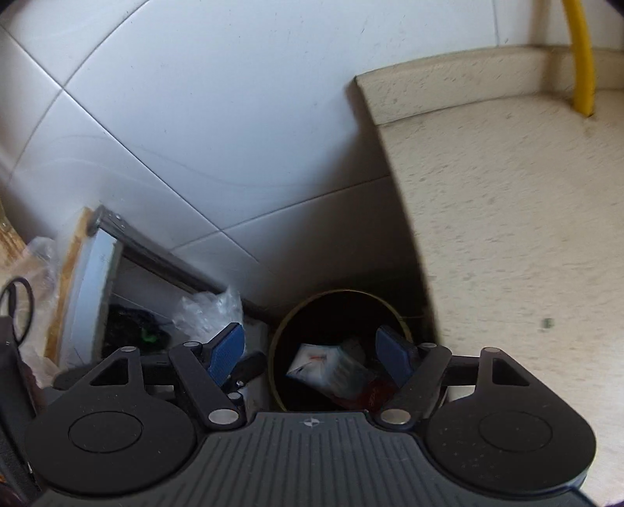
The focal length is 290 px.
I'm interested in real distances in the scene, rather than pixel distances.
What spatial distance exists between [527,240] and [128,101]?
0.286 m

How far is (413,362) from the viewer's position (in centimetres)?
8.9

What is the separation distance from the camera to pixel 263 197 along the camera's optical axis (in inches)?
11.17

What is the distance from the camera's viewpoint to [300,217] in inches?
12.49

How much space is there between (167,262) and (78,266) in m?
0.137

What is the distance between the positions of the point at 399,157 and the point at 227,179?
6.28 inches

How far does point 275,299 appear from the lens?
19.86 inches

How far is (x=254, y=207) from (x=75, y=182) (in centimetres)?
20.5

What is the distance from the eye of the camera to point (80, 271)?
0.722ft

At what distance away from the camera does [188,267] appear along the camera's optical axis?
0.384m

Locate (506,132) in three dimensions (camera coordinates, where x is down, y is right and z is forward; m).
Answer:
(-0.094, 0.136, 0.155)

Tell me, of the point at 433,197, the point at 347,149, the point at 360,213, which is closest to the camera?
the point at 433,197

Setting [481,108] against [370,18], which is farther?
[481,108]

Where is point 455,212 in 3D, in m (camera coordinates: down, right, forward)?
(-0.030, 0.080, 0.148)

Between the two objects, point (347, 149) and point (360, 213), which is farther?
point (360, 213)

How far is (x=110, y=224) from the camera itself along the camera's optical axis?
26.0 centimetres

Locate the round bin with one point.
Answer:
(340, 351)

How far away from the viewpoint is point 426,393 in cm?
6.4
